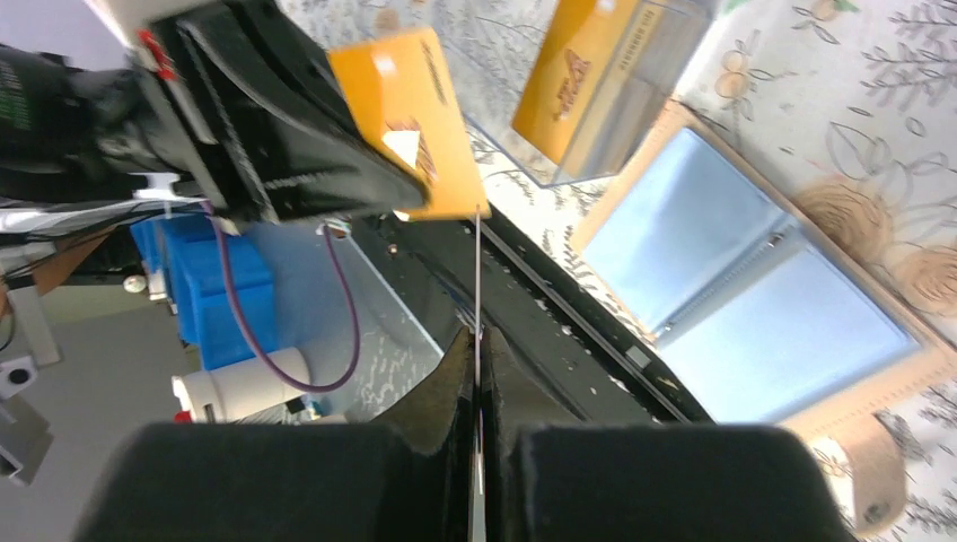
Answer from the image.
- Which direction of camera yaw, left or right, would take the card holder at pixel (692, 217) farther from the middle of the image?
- left
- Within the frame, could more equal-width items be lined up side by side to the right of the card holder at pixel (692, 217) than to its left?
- no
